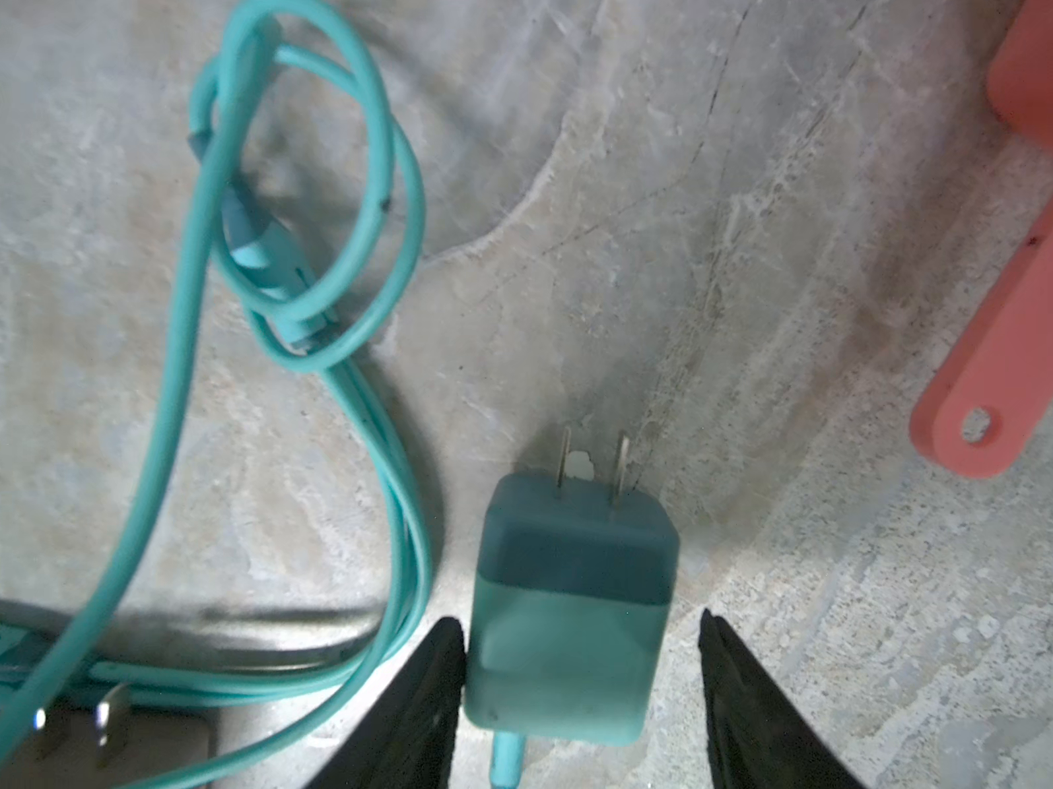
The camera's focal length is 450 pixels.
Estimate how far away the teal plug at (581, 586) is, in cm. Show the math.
Real size ≈ 3.8 cm
Opposite edges: (477, 572), (671, 599)
Size in pixels = √((671 − 477)² + (599 − 572)²) = 196 px
Depth = focal length × real size ÷ size in pixels = 450 × 3.8 ÷ 196 = 8.7 cm
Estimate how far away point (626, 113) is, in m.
0.107
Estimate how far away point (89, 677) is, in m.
0.106
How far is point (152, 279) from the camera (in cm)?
10.4
